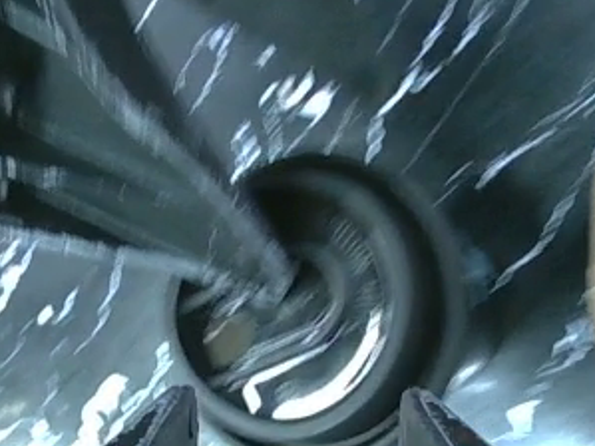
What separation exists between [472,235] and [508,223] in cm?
1.4

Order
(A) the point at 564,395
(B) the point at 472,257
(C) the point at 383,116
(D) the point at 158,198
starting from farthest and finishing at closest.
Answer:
(C) the point at 383,116, (B) the point at 472,257, (A) the point at 564,395, (D) the point at 158,198

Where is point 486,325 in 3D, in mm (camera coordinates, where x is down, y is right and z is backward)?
(38, 70, -284)

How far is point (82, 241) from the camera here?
197 mm

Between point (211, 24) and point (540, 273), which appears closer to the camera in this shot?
point (540, 273)

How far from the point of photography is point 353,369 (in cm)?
18.7

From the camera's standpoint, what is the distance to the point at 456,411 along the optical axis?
0.286 m

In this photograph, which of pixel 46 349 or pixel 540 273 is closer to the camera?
pixel 540 273

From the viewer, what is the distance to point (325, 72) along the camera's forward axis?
0.261 meters

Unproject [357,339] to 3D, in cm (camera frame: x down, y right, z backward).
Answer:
(2.9, 1.5, -18.9)

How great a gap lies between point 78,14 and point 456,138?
0.595 ft

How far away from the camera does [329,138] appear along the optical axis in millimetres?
322

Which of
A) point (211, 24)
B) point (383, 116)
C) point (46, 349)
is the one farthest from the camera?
point (46, 349)

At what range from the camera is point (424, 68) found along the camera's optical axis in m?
0.305

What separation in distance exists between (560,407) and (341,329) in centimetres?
11.9

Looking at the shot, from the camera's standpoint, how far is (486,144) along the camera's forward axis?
0.953 ft

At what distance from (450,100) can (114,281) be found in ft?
0.582

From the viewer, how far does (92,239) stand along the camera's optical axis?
0.650ft

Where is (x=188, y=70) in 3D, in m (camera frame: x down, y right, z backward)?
(-0.067, -0.049, -0.359)

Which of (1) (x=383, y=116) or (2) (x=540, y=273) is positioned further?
(1) (x=383, y=116)

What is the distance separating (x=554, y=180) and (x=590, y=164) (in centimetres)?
1.3

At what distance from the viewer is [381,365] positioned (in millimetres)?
184

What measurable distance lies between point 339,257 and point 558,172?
0.119 m
